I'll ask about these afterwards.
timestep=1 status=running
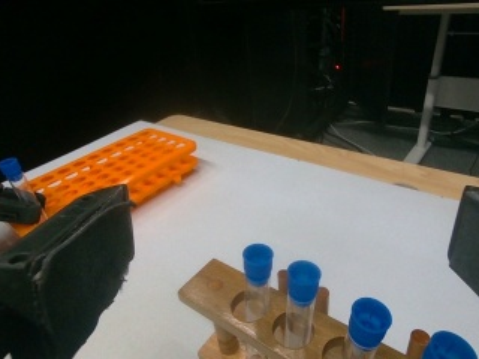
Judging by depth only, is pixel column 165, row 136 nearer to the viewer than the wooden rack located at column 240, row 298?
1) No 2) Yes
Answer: 1) No
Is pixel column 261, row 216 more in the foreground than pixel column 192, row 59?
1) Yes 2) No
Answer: 1) Yes
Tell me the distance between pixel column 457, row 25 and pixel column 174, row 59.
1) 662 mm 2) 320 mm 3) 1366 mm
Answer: 3) 1366 mm
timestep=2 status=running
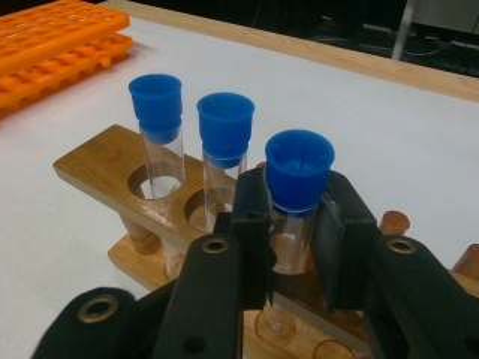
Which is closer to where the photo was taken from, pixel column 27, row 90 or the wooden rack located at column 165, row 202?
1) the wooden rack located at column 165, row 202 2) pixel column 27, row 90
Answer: 1) the wooden rack located at column 165, row 202
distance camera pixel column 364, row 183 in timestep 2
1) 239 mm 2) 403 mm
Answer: 1) 239 mm
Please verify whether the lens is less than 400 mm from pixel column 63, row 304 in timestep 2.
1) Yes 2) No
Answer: 1) Yes
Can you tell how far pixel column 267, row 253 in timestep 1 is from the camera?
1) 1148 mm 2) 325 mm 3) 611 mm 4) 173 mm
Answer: 4) 173 mm
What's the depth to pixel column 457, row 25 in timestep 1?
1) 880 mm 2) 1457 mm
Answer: 2) 1457 mm
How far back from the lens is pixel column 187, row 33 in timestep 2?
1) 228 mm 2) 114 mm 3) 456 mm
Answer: 3) 456 mm
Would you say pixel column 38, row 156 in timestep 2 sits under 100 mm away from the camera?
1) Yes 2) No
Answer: 2) No
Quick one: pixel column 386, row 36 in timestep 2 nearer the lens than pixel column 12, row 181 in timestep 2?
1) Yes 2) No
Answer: 2) No
